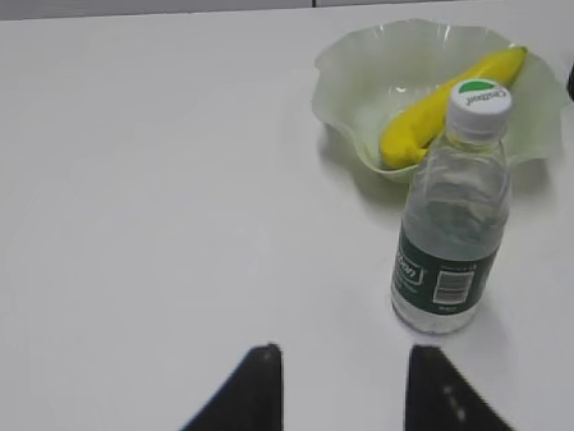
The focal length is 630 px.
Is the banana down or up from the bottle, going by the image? up
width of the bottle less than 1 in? nope
